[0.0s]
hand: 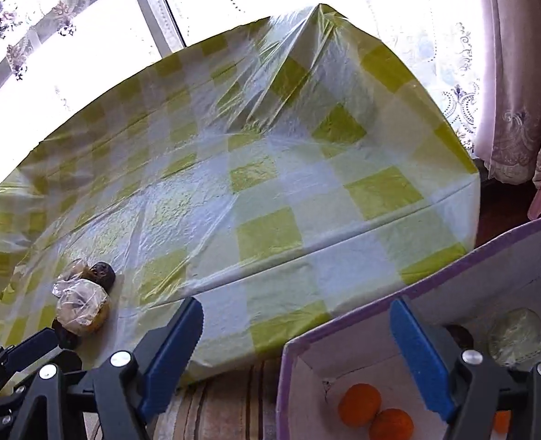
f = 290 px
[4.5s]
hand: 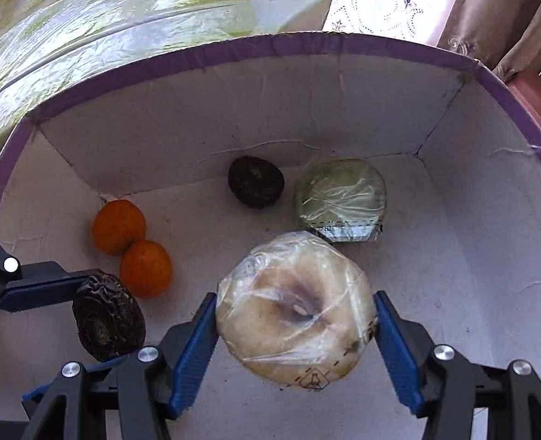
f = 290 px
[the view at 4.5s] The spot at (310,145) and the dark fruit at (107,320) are 7 inches apart.
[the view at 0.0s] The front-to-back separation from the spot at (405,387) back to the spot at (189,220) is 4 inches.
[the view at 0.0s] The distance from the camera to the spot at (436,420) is 7 inches.
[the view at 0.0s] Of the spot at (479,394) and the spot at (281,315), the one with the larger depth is the spot at (281,315).
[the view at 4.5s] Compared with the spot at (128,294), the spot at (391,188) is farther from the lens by 5 inches.
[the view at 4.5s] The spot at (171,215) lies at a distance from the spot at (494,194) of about 10 inches.
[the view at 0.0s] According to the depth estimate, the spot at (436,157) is 9 inches from the camera.
